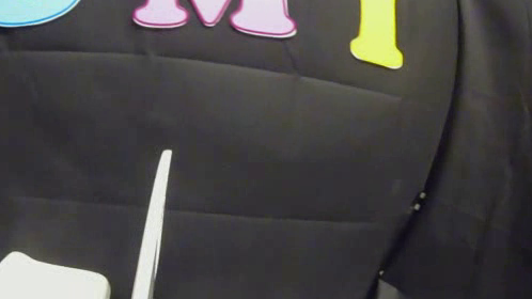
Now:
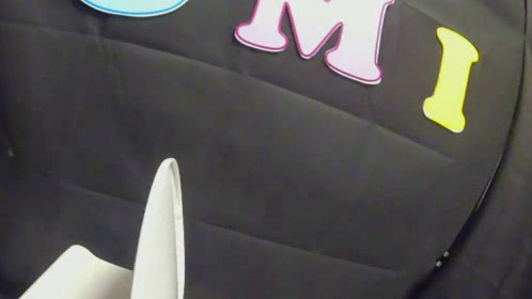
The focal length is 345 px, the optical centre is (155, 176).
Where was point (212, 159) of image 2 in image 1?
[139, 145]
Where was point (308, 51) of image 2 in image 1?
[211, 19]
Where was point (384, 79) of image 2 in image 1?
[299, 30]
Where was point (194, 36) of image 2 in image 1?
[96, 30]
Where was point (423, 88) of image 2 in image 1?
[346, 30]
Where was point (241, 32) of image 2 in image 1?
[140, 15]
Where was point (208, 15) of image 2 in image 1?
[105, 6]
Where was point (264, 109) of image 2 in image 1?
[179, 86]
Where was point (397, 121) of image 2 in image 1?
[325, 68]
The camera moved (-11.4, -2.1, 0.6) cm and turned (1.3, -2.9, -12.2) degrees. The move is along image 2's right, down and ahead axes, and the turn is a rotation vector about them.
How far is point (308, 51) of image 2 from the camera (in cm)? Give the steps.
Match in image 1: (211, 19)
Lens distortion: too large to triangulate
Depth by eye ≈ 70.6 cm
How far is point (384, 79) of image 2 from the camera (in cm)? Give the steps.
Match in image 1: (299, 30)
Lens distortion: too large to triangulate
Depth by eye ≈ 68.1 cm
